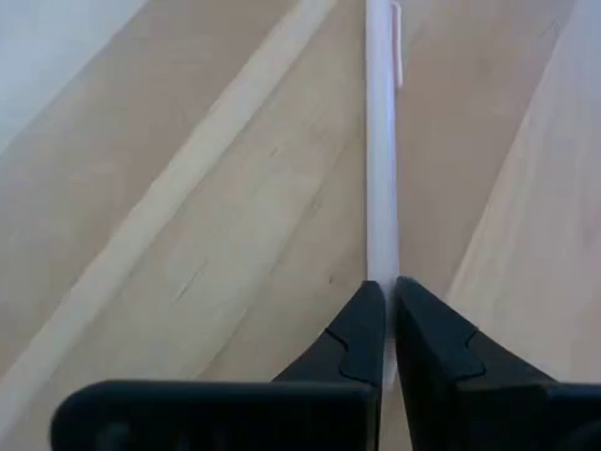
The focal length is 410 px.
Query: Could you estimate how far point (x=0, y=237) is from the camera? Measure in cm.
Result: 9.9 centimetres.
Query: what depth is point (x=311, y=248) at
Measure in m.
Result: 0.097 metres.
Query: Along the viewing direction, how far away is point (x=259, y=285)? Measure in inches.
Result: 3.8 inches.
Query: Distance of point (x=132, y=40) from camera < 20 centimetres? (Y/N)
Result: Y.
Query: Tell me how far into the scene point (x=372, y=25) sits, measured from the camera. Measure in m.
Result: 0.113 metres.
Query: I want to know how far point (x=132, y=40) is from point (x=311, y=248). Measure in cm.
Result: 7.4 centimetres.
